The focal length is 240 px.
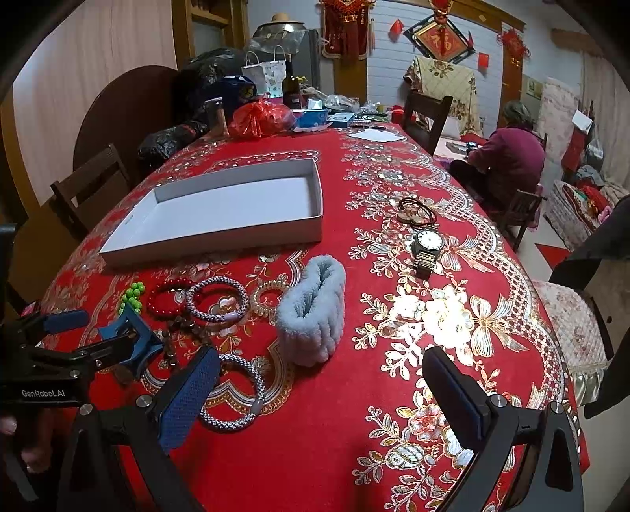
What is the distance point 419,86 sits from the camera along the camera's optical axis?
1.87m

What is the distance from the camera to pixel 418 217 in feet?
0.98

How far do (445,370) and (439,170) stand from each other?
1.636ft

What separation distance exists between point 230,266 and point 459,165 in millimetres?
1754

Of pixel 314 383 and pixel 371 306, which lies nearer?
pixel 314 383

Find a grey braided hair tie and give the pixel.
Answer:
(236, 394)

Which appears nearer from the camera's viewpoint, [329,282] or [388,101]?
[329,282]

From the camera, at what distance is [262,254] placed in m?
0.27

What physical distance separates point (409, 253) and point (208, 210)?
305 mm

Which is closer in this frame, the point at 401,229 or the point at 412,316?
the point at 412,316

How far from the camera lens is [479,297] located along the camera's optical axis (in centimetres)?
20.8

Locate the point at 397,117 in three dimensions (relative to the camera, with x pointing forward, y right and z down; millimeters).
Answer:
(1275, 539, -1072)

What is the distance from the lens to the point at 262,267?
255mm

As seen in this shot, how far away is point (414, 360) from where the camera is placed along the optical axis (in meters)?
0.17

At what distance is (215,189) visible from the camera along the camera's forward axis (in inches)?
16.20

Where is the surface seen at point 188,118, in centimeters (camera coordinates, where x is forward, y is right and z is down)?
(111.6, -80.0, -101.0)

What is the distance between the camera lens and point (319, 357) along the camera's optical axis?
0.16 meters

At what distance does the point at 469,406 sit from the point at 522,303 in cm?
22.0
